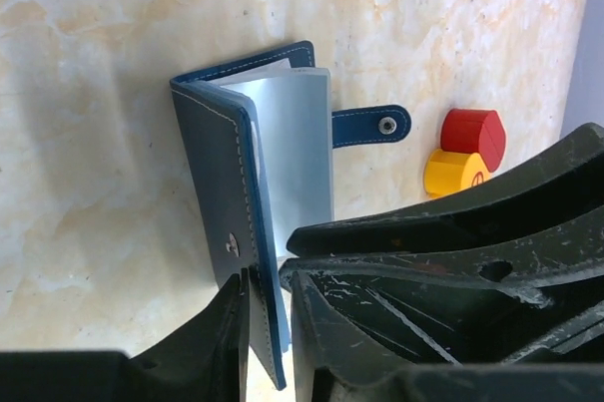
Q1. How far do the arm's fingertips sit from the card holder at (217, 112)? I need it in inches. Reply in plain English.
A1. approx 2.3 inches

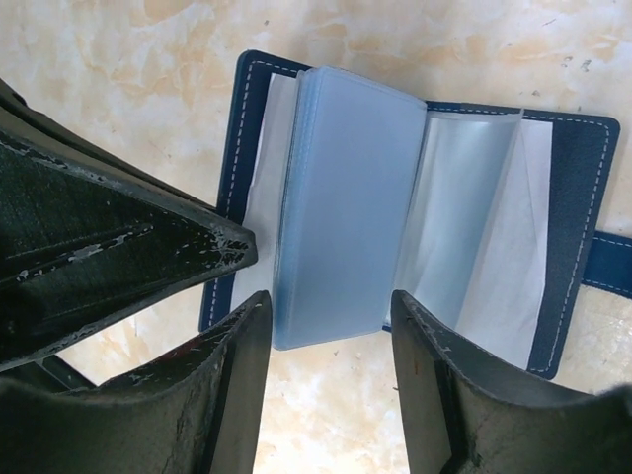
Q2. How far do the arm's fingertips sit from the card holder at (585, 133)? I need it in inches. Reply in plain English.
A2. approx 4.4 inches

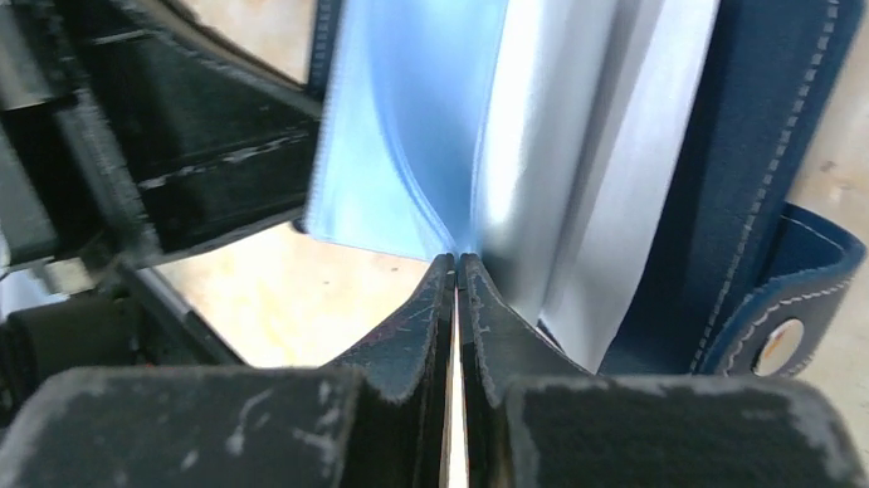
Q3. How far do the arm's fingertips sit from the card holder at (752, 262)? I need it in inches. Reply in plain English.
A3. approx 3.0 inches

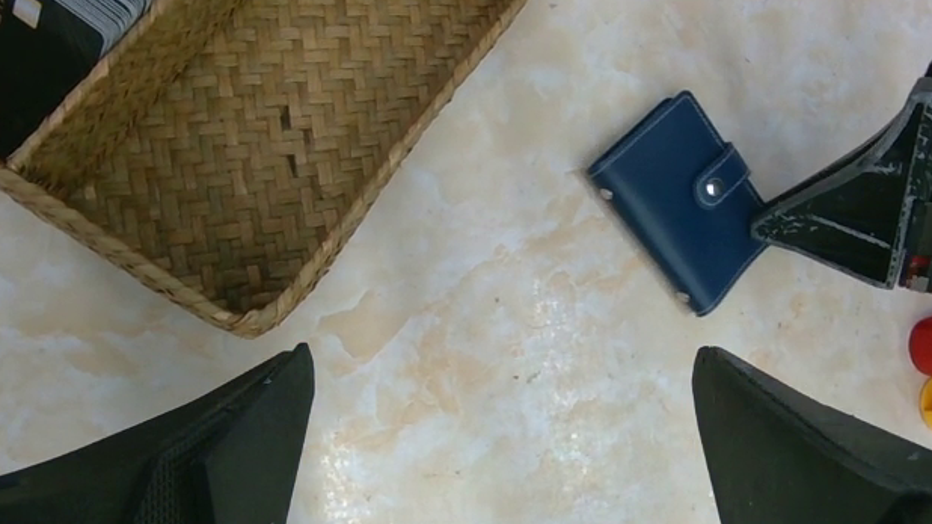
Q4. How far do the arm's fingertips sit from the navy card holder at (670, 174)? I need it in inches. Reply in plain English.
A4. approx 9.4 inches

